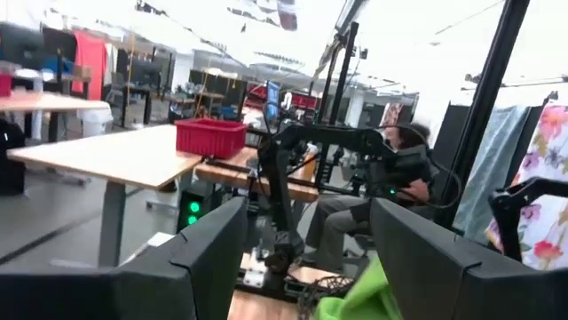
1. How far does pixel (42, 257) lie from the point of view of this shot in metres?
2.01 m
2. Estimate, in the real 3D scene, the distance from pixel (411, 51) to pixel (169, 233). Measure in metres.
4.66 m
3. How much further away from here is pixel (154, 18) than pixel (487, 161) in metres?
2.36 m
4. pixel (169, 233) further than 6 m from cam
No
